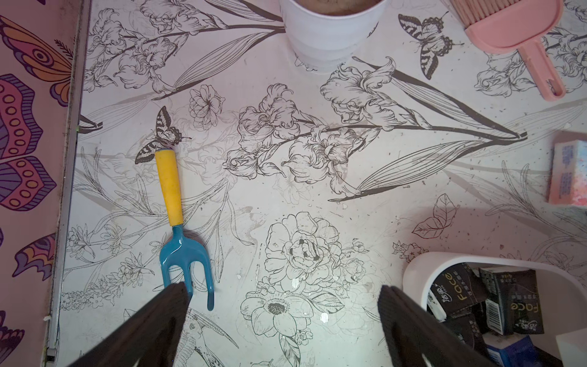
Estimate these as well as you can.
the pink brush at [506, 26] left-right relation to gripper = right
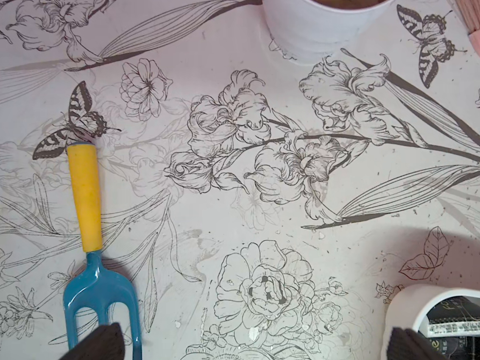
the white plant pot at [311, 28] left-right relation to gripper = right
